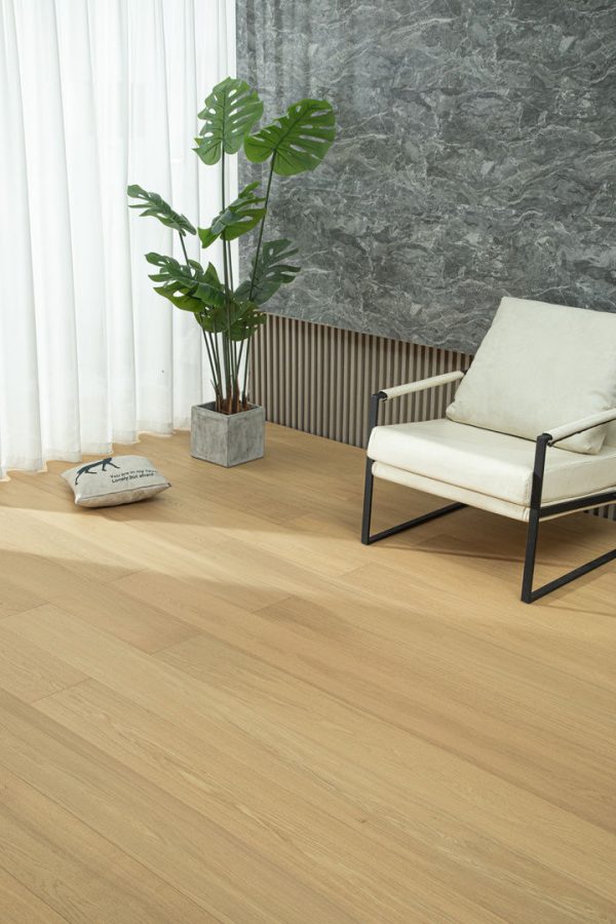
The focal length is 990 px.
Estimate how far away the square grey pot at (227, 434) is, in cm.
433.6
